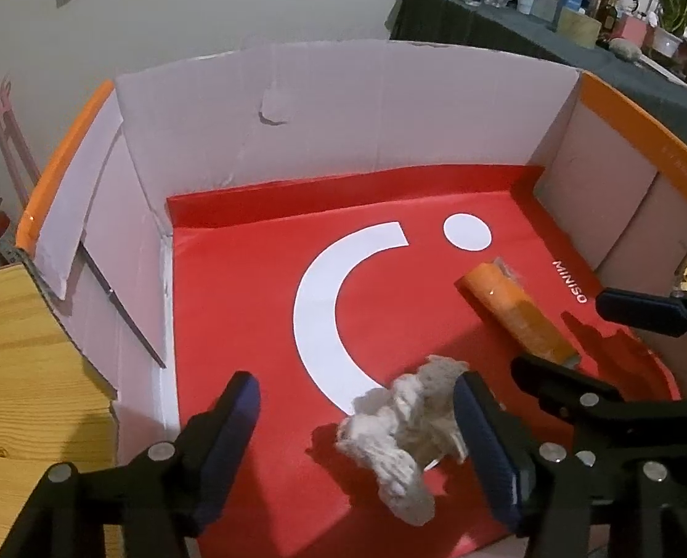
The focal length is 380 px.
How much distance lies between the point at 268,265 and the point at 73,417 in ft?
0.453

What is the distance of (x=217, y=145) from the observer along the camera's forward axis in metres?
0.178

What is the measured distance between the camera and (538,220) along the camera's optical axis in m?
0.242

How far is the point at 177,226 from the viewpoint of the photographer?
205mm

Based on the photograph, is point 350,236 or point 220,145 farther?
point 350,236

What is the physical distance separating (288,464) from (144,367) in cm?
7.5

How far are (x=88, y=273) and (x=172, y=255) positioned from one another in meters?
0.096

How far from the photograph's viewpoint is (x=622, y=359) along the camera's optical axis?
6.58 inches

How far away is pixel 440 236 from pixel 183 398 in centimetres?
17.1

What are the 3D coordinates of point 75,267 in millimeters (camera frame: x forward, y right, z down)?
(98, -85, -4)

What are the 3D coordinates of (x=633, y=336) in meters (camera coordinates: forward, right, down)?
(0.178, 0.176, 0.035)

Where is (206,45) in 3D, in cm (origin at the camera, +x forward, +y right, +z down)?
(80.3, -36.2, -60.9)

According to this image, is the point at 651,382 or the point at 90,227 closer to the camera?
the point at 90,227

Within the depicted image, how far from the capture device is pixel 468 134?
8.40 inches

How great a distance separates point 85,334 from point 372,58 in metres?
0.173

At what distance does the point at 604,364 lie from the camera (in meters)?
0.167

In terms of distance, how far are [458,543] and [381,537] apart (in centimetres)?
3.1

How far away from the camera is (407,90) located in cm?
18.3

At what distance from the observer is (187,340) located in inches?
6.84

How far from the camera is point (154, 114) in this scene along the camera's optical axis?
0.153 metres

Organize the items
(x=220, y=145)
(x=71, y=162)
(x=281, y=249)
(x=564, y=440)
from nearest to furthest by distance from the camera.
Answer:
1. (x=71, y=162)
2. (x=564, y=440)
3. (x=220, y=145)
4. (x=281, y=249)

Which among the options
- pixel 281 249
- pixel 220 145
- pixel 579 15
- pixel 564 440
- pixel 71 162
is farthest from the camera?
pixel 579 15

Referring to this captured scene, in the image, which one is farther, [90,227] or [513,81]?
[513,81]
